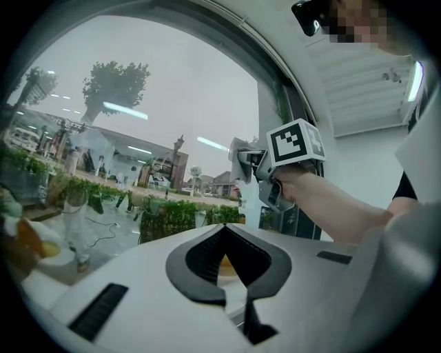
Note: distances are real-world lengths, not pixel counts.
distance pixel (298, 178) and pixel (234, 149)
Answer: Roughly 6.7 in.
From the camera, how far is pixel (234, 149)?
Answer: Roughly 10.9 in.
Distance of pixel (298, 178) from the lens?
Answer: Roughly 6.1 in.
